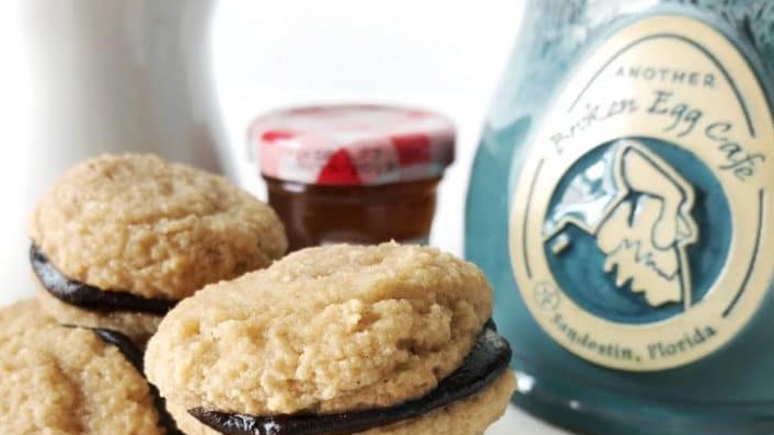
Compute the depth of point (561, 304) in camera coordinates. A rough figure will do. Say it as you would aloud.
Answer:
two hundred ninety millimetres
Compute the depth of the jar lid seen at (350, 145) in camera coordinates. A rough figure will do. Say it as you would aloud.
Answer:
three hundred thirty-three millimetres
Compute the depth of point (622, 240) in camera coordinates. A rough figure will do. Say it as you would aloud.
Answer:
two hundred eighty millimetres
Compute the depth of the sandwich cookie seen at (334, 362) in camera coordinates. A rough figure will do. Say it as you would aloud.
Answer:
two hundred fourteen millimetres
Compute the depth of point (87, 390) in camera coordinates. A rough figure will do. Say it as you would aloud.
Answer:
two hundred forty-nine millimetres
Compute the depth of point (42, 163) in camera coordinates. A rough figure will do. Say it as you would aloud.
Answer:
three hundred twenty-two millimetres
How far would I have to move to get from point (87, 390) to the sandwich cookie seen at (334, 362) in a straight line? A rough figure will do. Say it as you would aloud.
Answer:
fifty-five millimetres
